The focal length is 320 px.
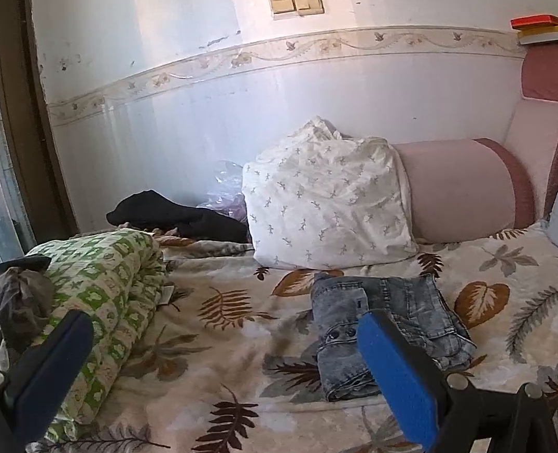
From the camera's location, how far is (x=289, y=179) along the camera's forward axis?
0.761m

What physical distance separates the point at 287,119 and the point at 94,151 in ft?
2.632

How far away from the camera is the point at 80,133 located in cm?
111.1

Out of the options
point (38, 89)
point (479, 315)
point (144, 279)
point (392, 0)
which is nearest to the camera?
point (479, 315)

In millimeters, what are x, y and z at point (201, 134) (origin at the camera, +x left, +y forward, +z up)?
(266, 1059, 323)

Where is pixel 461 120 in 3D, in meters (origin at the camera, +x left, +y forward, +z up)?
(-0.657, 0.939, 0.355)

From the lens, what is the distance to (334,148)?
780 millimetres

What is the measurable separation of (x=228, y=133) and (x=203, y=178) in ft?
0.622

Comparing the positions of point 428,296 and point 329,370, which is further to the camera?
point 428,296

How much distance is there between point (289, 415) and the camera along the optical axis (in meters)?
0.355

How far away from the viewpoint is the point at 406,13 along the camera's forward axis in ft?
2.723

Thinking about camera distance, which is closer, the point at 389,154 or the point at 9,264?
the point at 9,264

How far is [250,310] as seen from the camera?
23.02 inches

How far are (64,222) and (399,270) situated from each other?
125.5 centimetres

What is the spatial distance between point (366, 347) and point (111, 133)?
127.2cm

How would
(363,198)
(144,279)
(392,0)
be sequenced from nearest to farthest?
1. (144,279)
2. (363,198)
3. (392,0)

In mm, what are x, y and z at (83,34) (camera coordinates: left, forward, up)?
(765, 941, 797)

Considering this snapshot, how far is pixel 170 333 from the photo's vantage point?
52.5 centimetres

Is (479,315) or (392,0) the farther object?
(392,0)

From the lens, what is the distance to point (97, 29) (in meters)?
0.930

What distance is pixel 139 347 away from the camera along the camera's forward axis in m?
0.486

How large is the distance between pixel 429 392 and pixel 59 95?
1.515 m

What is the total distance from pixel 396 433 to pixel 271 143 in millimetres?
923
